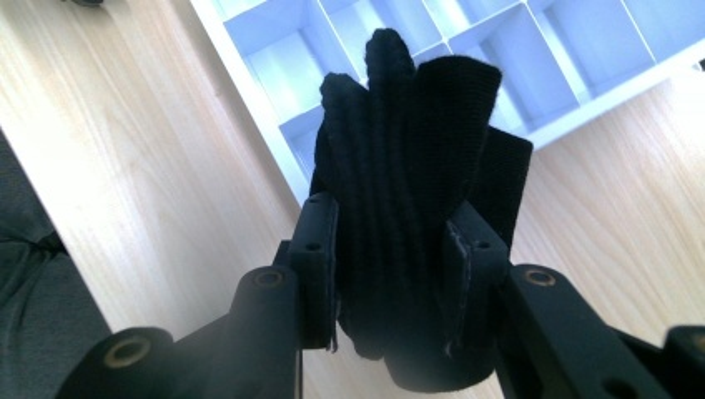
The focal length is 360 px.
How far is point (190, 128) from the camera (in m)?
0.27
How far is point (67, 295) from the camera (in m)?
0.33
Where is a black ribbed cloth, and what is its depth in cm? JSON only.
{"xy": [414, 157], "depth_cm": 9.3}
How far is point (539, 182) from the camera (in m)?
0.29
